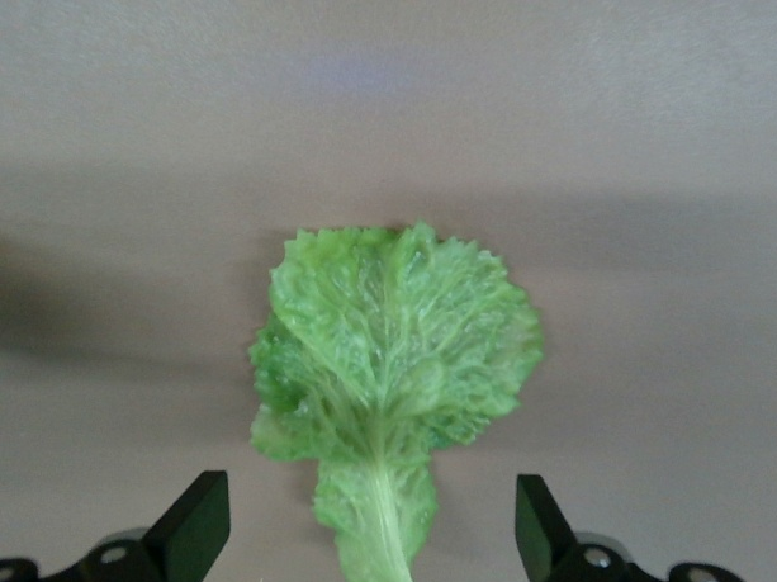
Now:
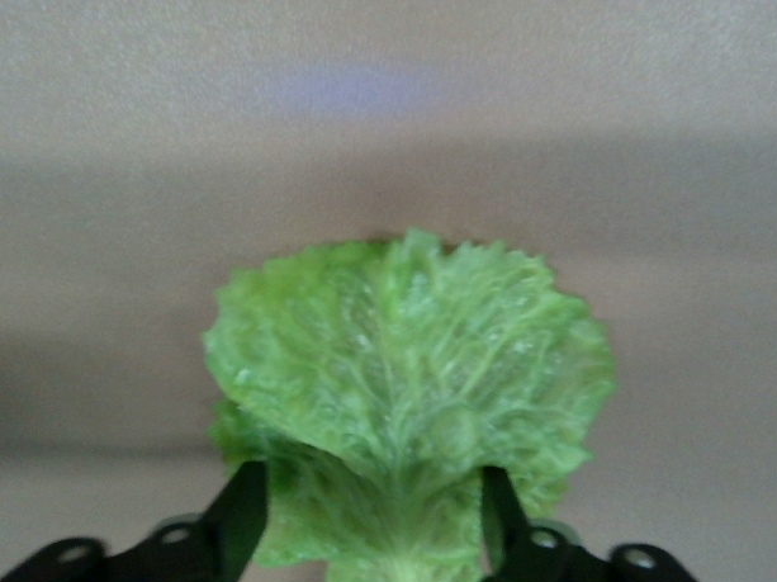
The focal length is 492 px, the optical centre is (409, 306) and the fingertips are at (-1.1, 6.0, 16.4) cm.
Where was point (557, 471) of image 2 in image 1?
[497, 412]
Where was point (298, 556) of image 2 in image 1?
[301, 454]
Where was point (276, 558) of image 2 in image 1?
[284, 454]
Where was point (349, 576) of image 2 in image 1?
[336, 471]
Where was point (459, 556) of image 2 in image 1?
[415, 461]
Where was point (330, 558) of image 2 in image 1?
[324, 457]
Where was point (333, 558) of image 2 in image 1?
[326, 458]
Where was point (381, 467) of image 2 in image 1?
[372, 394]
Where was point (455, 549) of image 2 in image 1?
[414, 457]
